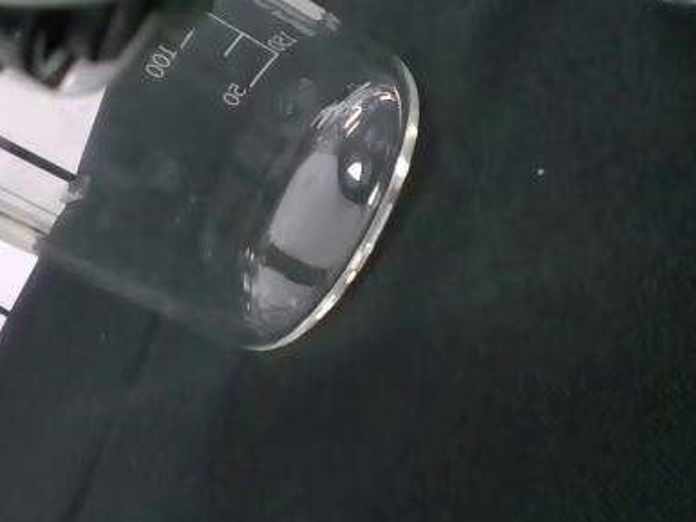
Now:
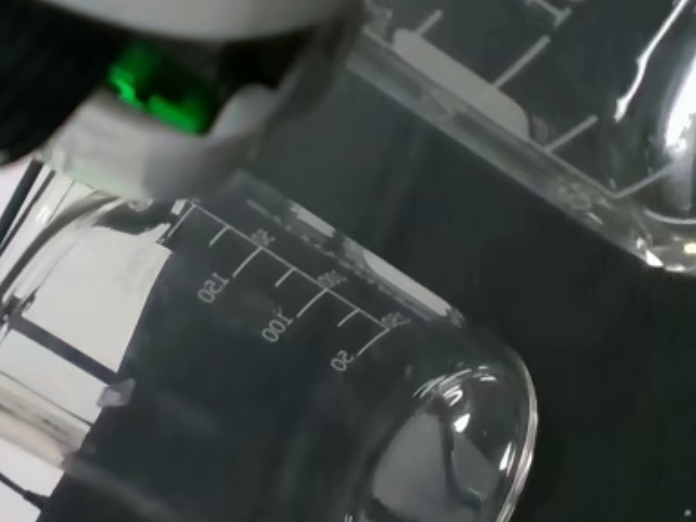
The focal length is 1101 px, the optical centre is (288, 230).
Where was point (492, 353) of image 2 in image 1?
[378, 63]
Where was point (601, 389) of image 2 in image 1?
[476, 78]
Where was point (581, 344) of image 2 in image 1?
[462, 40]
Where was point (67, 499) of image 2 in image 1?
[29, 301]
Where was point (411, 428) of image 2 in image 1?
[309, 162]
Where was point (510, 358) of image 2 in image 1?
[394, 66]
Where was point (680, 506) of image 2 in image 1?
[534, 167]
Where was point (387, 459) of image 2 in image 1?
[285, 191]
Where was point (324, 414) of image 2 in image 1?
[213, 147]
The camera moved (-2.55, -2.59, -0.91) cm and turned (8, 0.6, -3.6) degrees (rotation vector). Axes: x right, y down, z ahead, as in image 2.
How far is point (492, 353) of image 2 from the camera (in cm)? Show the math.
In image 1: (378, 63)
Lens distortion: small
Corrected for the turn = (378, 63) rotated by (-8, -0.6, 3.6) degrees = (371, 223)
Disparity in y = 223 - 353 = -130 px
Pixels from centre = 223 - 230 = -7 px
Depth = (focal length * move down - pixels from centre * move ahead) / disparity = (1101 * (-2.59) - (-7) * (-0.91)) / (-130) = (-2851.59 - 6.37) / (-130) = -2857.96 / (-130) = 22.0 cm
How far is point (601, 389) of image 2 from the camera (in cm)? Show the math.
In image 1: (476, 78)
Lens distortion: small
Corrected for the turn = (476, 78) rotated by (-8, -0.6, 3.6) degrees = (467, 244)
Disparity in y = 244 - 389 = -145 px
Pixels from centre = 244 - 230 = 14 px
Depth = (focal length * move down - pixels from centre * move ahead) / disparity = (1101 * (-2.59) - 14 * (-0.91)) / (-145) = (-2851.59 - (-12.74)) / (-145) = -2838.85 / (-145) = 19.6 cm
